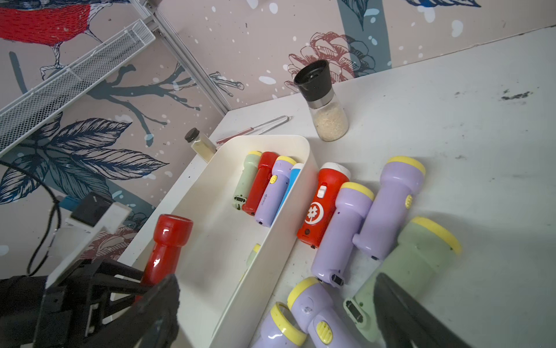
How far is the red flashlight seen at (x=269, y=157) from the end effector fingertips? about 30.8 cm
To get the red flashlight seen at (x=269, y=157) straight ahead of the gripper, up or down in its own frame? down
